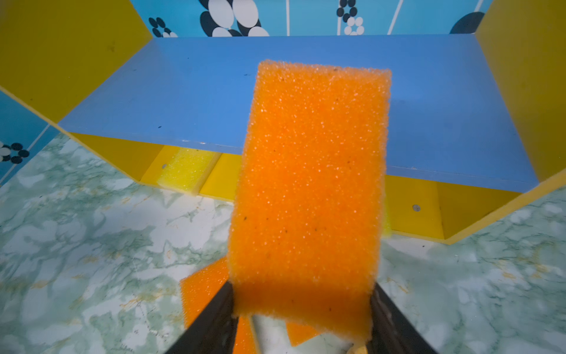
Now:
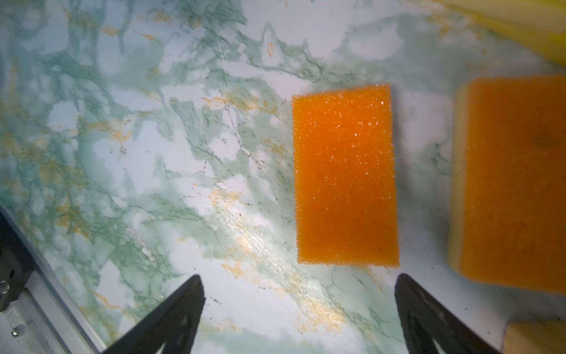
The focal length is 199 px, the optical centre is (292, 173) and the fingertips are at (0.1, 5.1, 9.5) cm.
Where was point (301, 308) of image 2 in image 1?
out of view
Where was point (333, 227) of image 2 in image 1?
out of view
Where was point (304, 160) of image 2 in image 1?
[190, 318]
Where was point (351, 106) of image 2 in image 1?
[213, 272]
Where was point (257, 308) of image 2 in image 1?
out of view
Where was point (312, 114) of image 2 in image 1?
[192, 286]
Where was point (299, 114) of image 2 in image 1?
[185, 289]
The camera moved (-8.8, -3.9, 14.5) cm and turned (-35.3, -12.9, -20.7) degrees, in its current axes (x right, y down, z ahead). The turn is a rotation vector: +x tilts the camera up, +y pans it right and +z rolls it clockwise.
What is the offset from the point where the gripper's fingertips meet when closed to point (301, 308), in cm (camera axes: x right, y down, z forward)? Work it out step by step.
In image 1: out of view, so can't triangulate
Estimated depth ≈ 16.4 cm
Right of the camera ≈ 0.7 cm
Down from the camera ≈ 10.4 cm
Offset = (right, down, depth) - fingertips = (0.7, 10.4, 16.4) - (0.1, 5.1, 9.5) = (0.6, 5.3, 6.9) cm
Between the fingers? no
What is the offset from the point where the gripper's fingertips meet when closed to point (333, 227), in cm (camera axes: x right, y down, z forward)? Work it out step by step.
In image 1: out of view, so can't triangulate
Estimated depth ≈ 14.3 cm
Right of the camera ≈ 2.9 cm
Down from the camera ≈ 3.6 cm
Offset = (right, down, depth) - fingertips = (2.9, 3.6, 14.3) - (0.1, 5.1, 9.5) = (2.8, -1.5, 4.8) cm
Between the fingers? no
